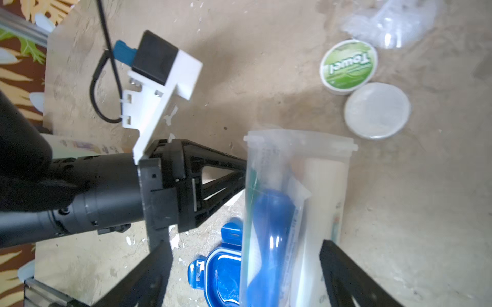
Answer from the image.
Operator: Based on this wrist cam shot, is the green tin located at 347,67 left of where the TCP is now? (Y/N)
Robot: N.
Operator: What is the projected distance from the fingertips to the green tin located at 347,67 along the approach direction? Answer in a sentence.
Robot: The approach-axis offset between the TCP and the green tin located at 347,67 is 4.5in.
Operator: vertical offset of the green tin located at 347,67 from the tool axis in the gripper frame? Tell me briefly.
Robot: Move 3.3in up.
